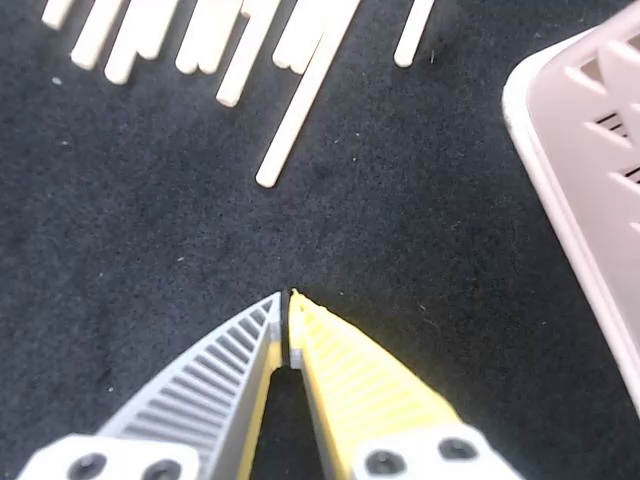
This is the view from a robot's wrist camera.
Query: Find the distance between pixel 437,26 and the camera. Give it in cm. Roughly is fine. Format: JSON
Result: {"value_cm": 16}
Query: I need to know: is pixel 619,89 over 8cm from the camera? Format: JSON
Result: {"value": true}
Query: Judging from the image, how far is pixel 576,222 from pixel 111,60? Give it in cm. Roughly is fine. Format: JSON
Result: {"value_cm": 17}
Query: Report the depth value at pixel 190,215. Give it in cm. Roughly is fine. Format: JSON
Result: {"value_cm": 15}
